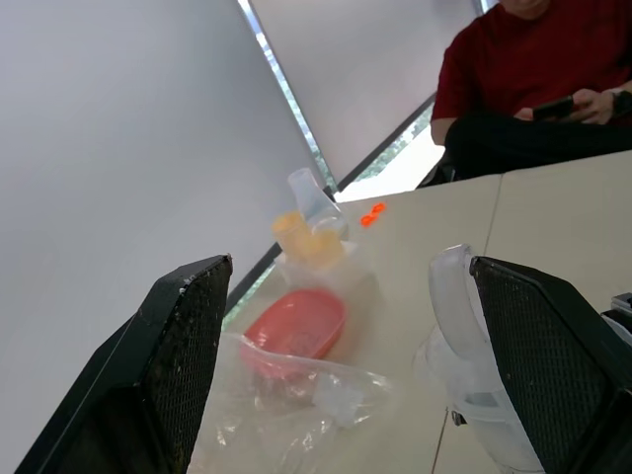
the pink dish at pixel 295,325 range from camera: 0.516m
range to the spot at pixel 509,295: 0.085m
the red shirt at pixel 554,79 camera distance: 0.929m
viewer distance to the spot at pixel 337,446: 0.364m
